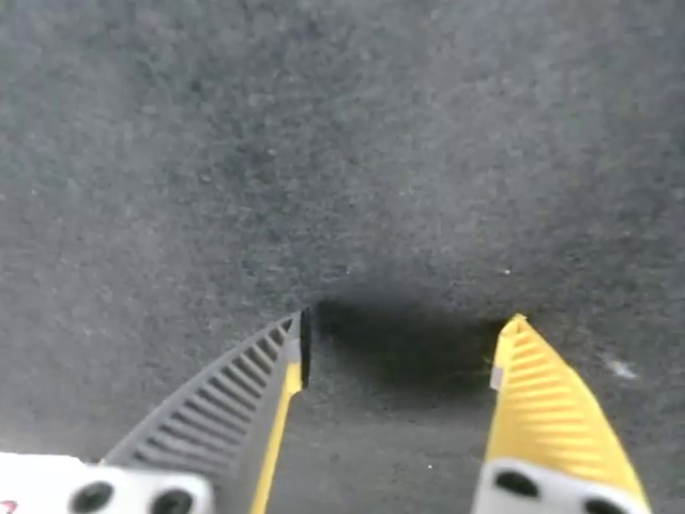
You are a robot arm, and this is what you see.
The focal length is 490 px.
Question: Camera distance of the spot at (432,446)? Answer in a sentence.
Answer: The spot at (432,446) appears at a camera distance of 167 mm.

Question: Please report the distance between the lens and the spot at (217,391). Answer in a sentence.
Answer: The estimated depth of the spot at (217,391) from the camera is 95 mm.

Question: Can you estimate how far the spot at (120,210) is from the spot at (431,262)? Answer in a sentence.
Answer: The distance from the spot at (431,262) to the spot at (120,210) is 78 mm.

